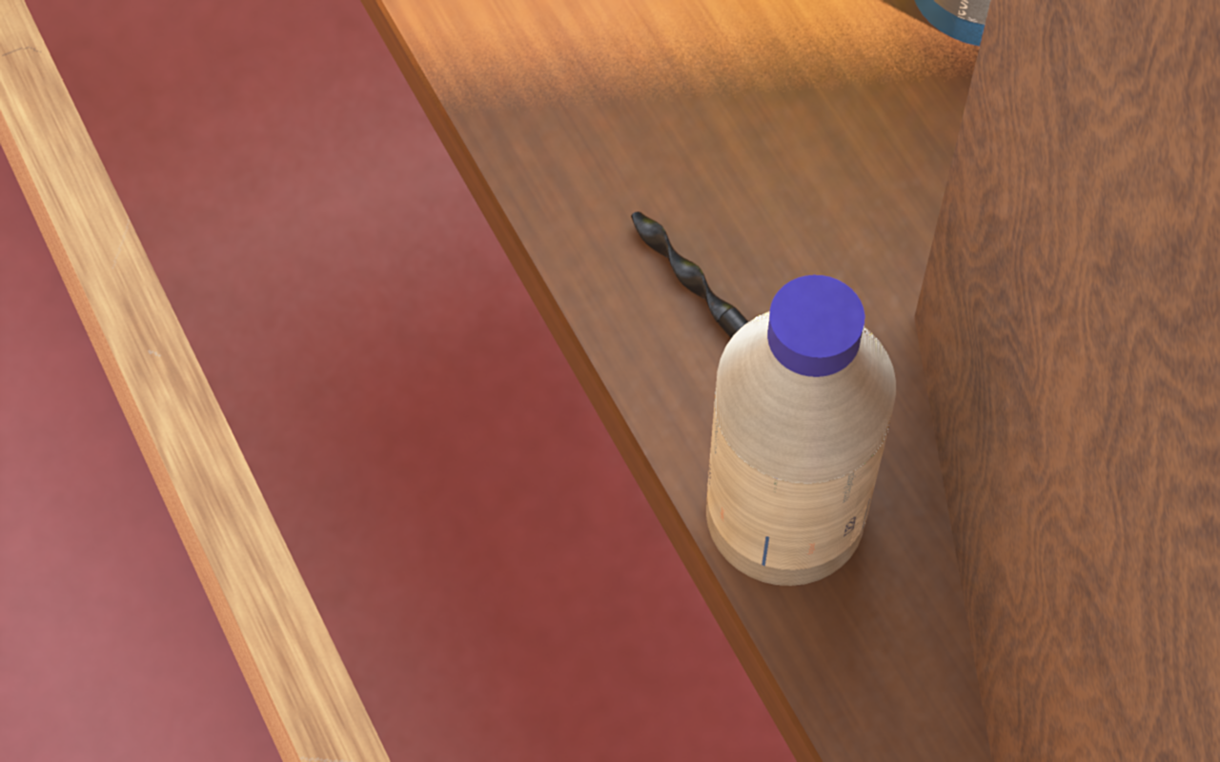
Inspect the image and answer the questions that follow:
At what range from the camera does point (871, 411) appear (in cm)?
70.4

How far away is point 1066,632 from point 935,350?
0.630ft

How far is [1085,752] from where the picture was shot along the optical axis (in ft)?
2.060

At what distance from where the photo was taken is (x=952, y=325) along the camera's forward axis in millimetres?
774

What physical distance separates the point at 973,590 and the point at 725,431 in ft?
0.396

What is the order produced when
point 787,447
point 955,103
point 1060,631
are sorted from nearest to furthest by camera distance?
1. point 1060,631
2. point 787,447
3. point 955,103

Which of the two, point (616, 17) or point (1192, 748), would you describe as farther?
point (616, 17)

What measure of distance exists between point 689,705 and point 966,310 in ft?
3.361

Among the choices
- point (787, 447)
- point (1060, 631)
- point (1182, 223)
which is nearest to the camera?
point (1182, 223)

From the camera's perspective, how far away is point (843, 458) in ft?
2.317

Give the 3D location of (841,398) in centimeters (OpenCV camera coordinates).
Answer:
(7.4, 0.6, 69.4)

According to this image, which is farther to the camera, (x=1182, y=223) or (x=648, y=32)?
(x=648, y=32)

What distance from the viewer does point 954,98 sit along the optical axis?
35.39 inches

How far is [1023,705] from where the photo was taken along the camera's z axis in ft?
2.318

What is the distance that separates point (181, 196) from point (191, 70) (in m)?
0.141

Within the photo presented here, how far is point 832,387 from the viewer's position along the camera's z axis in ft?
2.265

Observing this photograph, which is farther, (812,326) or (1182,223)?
(812,326)

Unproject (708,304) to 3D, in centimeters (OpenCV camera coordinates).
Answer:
(3.9, -3.0, 84.4)

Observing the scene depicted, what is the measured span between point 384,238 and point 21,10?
128.4cm

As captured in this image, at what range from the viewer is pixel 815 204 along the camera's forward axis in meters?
0.875

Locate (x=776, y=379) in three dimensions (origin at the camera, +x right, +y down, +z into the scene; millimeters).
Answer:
(53, 0, 693)

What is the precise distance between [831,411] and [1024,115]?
0.116 meters

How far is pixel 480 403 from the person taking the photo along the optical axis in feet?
6.097
